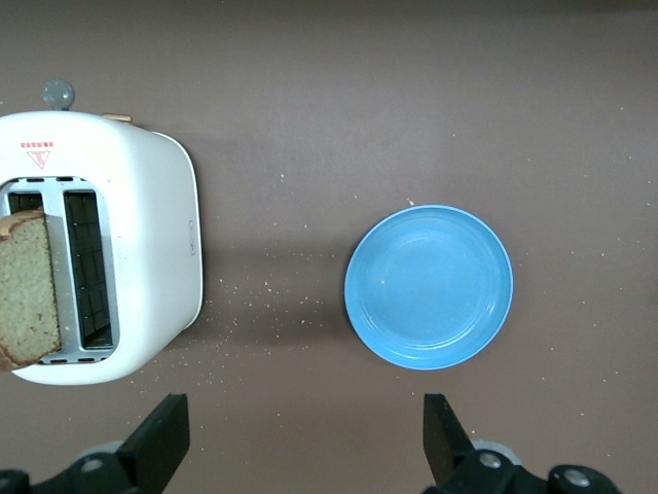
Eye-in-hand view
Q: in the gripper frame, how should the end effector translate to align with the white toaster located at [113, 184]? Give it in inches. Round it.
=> 6 inches to the left and 4 inches up, roughly.
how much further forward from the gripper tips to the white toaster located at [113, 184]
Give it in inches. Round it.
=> 6 inches forward.
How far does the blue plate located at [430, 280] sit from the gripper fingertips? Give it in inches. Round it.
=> Looks like 14 inches.
